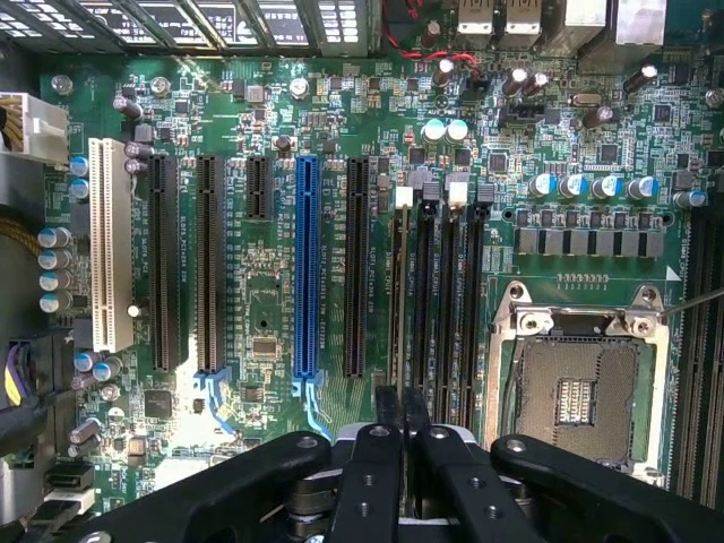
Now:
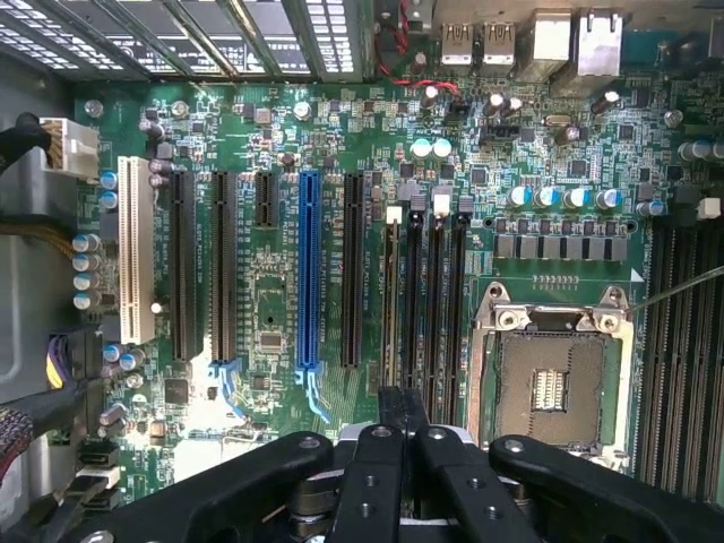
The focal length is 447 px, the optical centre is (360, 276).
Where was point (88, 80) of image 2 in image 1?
[56, 53]
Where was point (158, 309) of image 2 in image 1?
[137, 312]
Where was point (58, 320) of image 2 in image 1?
[21, 325]
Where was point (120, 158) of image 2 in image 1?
[91, 141]
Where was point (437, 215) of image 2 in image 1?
[452, 206]
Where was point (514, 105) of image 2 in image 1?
[539, 81]
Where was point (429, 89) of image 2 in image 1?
[443, 63]
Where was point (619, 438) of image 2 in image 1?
[652, 454]
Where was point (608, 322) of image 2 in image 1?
[641, 326]
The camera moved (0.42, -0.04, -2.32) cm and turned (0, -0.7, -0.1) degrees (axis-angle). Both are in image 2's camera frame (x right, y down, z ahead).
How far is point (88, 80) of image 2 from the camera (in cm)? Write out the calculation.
Match in image 1: (56, 53)
Lens distortion: small
Corrected for the turn = (56, 53) rotated by (0, 0.7, 0.1) degrees = (64, 54)
Shift in y = 54 - 80 = -26 px
Pixels from centre = 54 - 276 = -222 px
Depth = (focal length * move down - pixels from centre * move ahead) / shift = (447 * (-0.04) - (-222) * (-2.32)) / (-26) = (-17.88 - 515.04) / (-26) = -532.92 / (-26) = 20.5 cm
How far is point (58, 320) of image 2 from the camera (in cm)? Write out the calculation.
Match in image 1: (21, 325)
Lens distortion: small
Corrected for the turn = (21, 325) rotated by (0, 0.7, 0.1) degrees = (29, 324)
Shift in x = 29 - 58 = -29 px
Pixels from centre = 29 - 360 = -331 px
Depth = (focal length * move right - pixels from centre * move ahead) / shift = (447 * 0.42 - (-331) * (-2.32)) / (-29) = (187.74 - 767.92) / (-29) = -580.18 / (-29) = 20.0 cm
